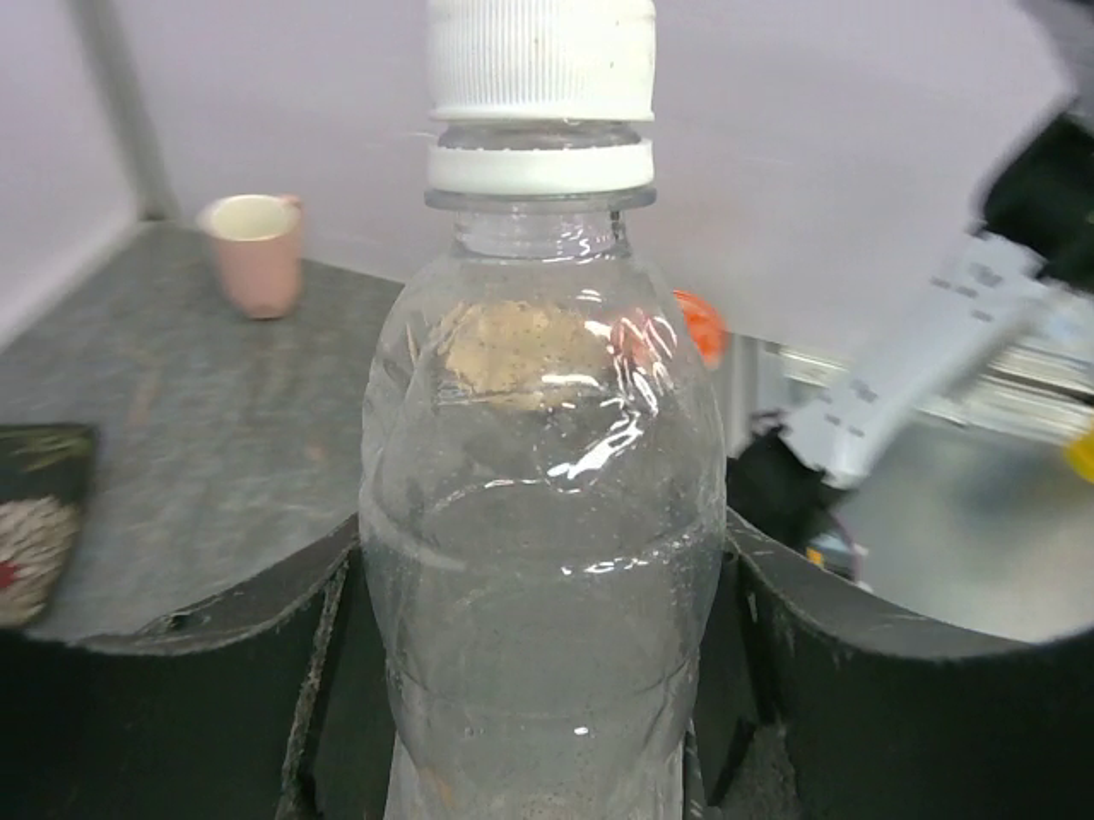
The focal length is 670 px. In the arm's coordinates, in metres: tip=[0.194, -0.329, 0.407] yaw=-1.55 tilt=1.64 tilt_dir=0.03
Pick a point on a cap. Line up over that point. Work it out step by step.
Cap: pixel (541, 60)
Spot straight below the gripper: (549, 495)
Offset right in the image ~ -0.010 m
Offset up in the image ~ -0.008 m (measured parallel to the ground, though from here the point appears above the landing spot)
Image right, in the arm's axes = (cos(yaw), sin(yaw)) = (cos(-1.55), sin(-1.55)) = (0.021, -1.000)
Image up, in the arm's axes = (-sin(yaw), cos(yaw)) = (1.000, 0.021)
Move = offset right * image right + offset up * image up = -0.010 * (0.021, -1.000) + (-0.008) * (1.000, 0.021) = (-0.008, 0.010) m
New position = tip + move = (0.194, -0.329) + (-0.008, 0.010) = (0.186, -0.319) m
Length of the move = sqrt((-0.008)**2 + 0.010**2) = 0.013 m
Lined up already (within 0.02 m)? 0.013 < 0.02, so yes
